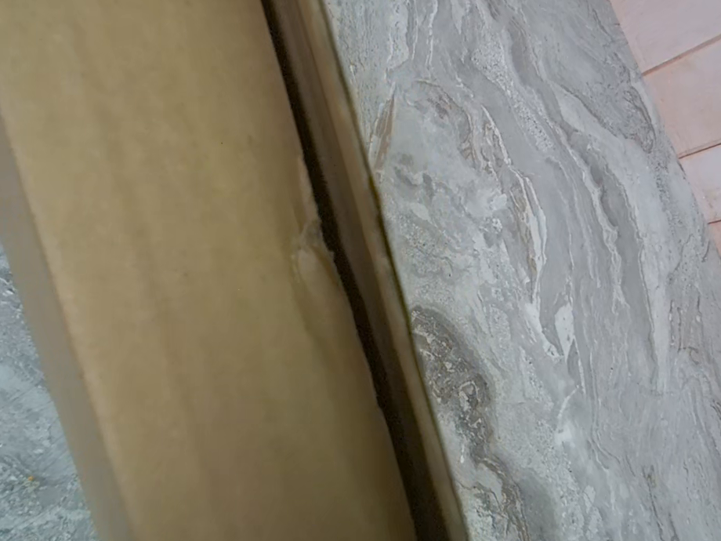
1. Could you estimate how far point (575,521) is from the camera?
about 36.6 centimetres
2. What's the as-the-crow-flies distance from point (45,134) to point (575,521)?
about 39.1 centimetres
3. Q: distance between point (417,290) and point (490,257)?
about 6.5 centimetres
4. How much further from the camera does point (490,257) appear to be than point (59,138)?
about 27.9 centimetres
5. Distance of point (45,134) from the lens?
about 7.6 centimetres
